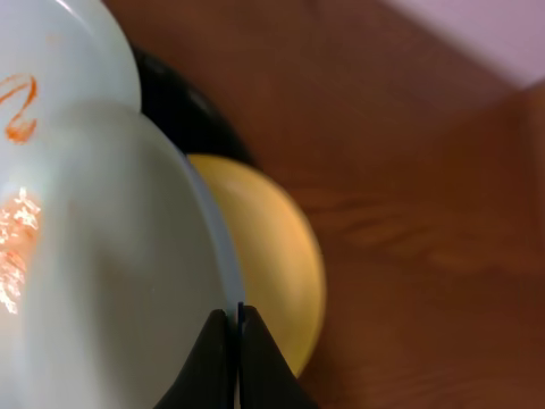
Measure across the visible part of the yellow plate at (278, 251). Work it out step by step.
Physical size ≈ 15.0 cm
Edge pixels: (237, 162), (312, 348)
Size in pixels = √((312 − 237)² + (348 − 162)²) = 201 px
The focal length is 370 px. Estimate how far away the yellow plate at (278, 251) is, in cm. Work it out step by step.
Depth = focal length × physical size ÷ size in pixels = 370 × 15.0 ÷ 201 = 27.6 cm
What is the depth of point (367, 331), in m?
0.346
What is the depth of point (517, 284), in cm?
46.5
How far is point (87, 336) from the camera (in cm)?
13.6
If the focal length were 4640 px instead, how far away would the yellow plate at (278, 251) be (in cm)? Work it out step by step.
Depth = focal length × physical size ÷ size in pixels = 4640 × 15.0 ÷ 201 = 346.3 cm
